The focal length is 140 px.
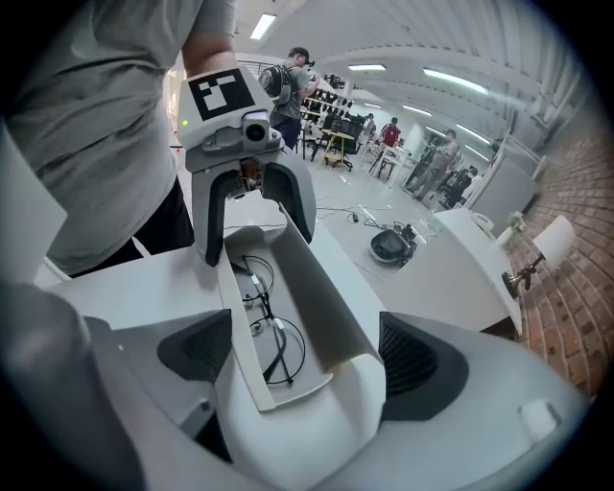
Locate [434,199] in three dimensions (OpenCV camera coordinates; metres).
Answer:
(3.088, -1.003, 2.740)

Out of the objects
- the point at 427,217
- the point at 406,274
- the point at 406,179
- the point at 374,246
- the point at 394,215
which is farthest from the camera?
the point at 406,179

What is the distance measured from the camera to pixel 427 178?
258.2 centimetres

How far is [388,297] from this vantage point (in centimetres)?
77.2

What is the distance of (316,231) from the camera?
224 millimetres

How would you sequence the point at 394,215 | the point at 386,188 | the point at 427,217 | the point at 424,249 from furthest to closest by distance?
the point at 386,188 → the point at 427,217 → the point at 394,215 → the point at 424,249

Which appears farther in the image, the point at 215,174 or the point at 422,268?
the point at 422,268

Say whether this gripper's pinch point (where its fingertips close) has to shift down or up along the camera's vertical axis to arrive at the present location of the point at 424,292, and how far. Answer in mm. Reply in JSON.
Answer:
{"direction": "down", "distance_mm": 189}

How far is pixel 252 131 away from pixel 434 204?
406.9 cm

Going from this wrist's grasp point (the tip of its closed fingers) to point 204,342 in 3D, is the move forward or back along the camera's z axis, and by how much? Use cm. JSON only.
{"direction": "back", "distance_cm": 5.4}

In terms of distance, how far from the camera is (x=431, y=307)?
20.75 inches

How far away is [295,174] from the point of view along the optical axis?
144 mm

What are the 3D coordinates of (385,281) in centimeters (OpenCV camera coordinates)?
(69.4, 35.0, 115.1)

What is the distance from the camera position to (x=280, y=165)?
0.138 m

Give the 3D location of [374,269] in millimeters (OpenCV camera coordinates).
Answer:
(621, 257, 1222)

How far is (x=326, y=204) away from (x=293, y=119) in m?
1.098

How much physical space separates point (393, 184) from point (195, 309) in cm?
376.9

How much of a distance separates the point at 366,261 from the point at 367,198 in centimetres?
130.2

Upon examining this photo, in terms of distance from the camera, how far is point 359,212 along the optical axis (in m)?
1.807

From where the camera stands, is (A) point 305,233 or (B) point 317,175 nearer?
(A) point 305,233

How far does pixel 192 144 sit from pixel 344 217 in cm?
168.3

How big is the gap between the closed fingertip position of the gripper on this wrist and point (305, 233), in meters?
0.074

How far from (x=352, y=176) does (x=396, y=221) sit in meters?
1.302

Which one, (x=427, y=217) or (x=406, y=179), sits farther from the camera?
(x=406, y=179)

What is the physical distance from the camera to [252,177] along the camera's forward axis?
0.518 ft

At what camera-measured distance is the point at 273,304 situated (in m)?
0.126

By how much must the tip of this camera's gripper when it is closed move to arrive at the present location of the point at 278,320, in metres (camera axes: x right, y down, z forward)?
(-0.017, 0.017, 0.010)
